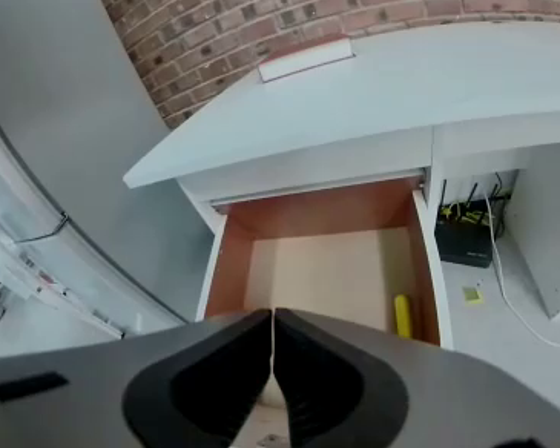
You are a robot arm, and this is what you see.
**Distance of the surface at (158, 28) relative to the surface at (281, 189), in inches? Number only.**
31

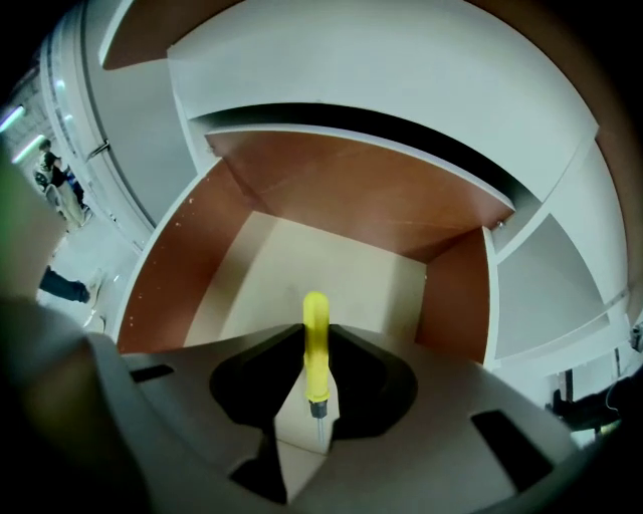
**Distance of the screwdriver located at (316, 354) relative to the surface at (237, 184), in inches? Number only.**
8

